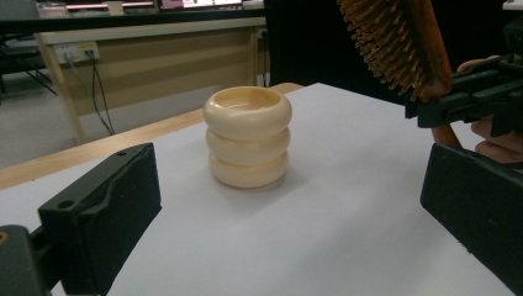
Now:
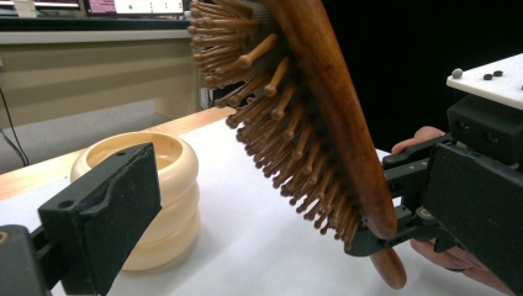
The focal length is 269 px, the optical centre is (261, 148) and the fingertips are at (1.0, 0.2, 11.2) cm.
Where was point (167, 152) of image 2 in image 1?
[261, 103]
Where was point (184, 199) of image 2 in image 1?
[279, 136]
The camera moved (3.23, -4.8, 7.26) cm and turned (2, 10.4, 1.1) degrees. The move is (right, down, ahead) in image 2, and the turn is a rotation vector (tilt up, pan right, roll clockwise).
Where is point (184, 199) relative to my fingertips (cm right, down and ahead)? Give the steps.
Same point in image 1: (279, 136)
Lens distortion: small
Without the rotation = (279, 136) rotated by (-2, -10.4, -1.1) degrees = (230, 146)
Shift in y = 146 − 199 = -53 px
Pixels from centre = 146 − 148 = -2 px
Depth = (focal length × move down − pixels from centre × move ahead) / shift = (269 × (-4.8) − (-2) × 7.26) / (-53) = (-1291.2 − (-14.52)) / (-53) = -1276.68 / (-53) = 24.1 cm
Right of the camera = (x − centre x) × depth / focal length = (184 − 261) × 24.1 / 269 = -6.9 cm
Down from the camera = (y − centre y) × depth / focal length = (199 − 148) × 24.1 / 269 = 4.6 cm
Offset = (right, down, depth) − fingertips = (-6.9, 4.6, 24.1) − (1.0, 0.2, 11.2) = (-7.9, 4.4, 12.9) cm
Is that point where the fingertips would close? no
